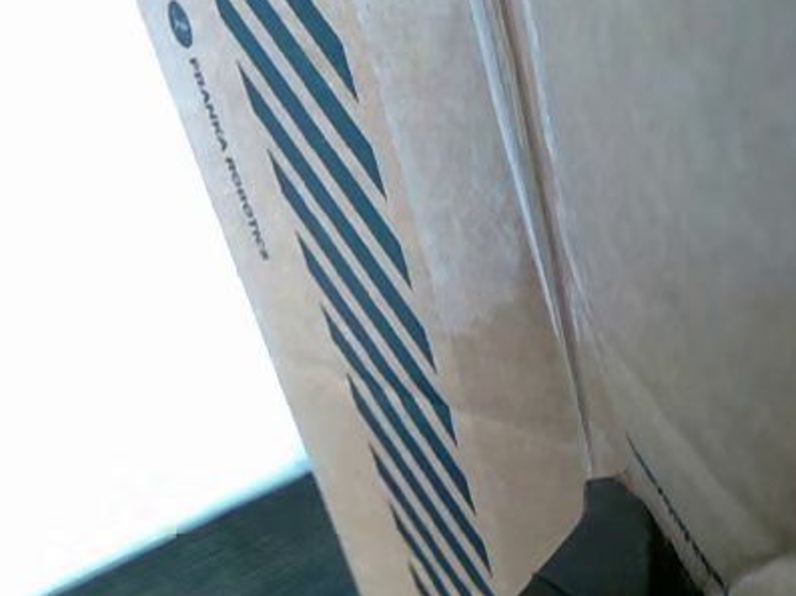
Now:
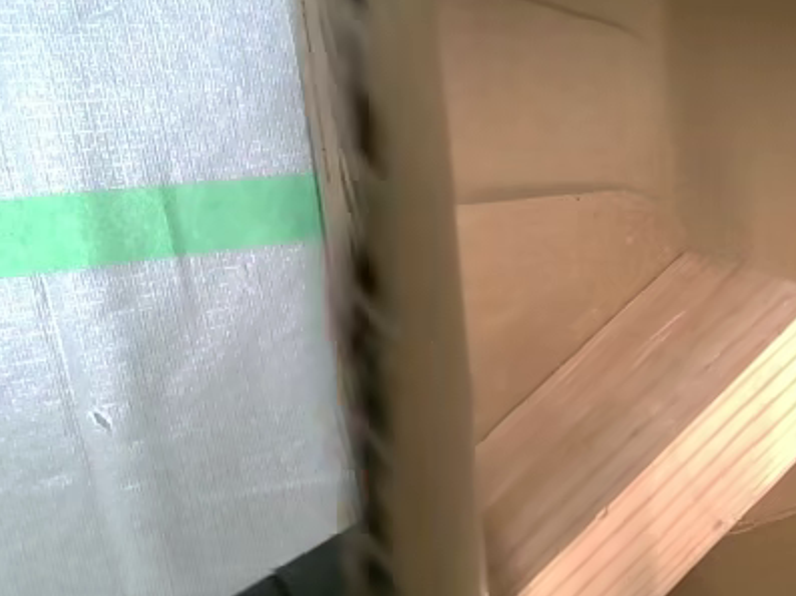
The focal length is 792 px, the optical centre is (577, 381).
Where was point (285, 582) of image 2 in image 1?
on the gripper
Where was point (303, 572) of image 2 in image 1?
on the gripper
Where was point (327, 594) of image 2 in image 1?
on the gripper
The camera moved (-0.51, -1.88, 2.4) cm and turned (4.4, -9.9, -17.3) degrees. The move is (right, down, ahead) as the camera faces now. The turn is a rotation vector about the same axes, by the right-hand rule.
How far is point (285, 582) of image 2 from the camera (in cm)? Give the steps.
In image 1: it moves with the camera, so can't triangulate
Depth by eye ≈ 7.1 cm
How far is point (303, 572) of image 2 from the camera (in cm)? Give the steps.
In image 1: it moves with the camera, so can't triangulate
Depth by eye ≈ 7.2 cm
